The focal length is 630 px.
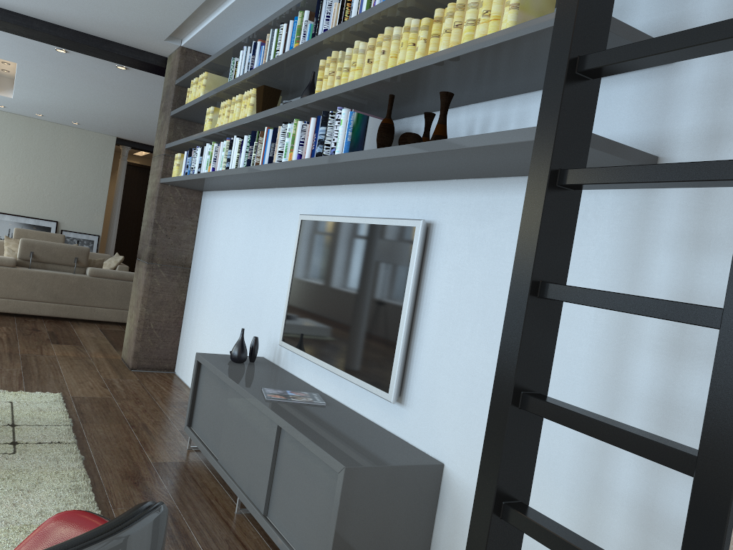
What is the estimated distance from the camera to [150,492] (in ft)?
10.6

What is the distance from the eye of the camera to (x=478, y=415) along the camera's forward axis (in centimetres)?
237

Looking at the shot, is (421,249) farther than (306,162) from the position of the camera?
No

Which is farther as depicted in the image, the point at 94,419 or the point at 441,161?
the point at 94,419

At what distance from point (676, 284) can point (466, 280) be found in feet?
2.95

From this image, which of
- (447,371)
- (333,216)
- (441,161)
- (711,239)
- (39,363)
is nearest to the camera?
(711,239)

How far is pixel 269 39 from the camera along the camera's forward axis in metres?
3.84

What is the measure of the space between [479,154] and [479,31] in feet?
1.44

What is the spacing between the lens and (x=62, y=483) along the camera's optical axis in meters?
3.12

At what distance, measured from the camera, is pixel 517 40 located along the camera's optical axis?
1.88m

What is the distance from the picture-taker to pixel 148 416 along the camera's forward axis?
14.9ft

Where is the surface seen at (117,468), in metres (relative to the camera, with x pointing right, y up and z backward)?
(-1.37, -1.06, -3.48)

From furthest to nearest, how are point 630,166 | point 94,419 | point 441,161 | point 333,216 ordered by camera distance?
point 94,419, point 333,216, point 441,161, point 630,166

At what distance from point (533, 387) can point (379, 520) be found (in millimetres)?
1116

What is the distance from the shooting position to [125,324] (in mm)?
8444

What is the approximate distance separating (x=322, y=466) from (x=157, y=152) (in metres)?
4.43

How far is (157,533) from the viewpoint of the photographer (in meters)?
1.19

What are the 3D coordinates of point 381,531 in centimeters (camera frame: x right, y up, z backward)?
(6, -96, -238)

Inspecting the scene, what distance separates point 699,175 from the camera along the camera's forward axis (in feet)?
3.94

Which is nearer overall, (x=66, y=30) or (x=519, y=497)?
(x=519, y=497)

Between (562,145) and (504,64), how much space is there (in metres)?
0.71

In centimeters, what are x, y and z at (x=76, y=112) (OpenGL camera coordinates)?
(-481, 269, -1054)

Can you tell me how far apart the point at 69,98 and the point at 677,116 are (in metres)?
9.40
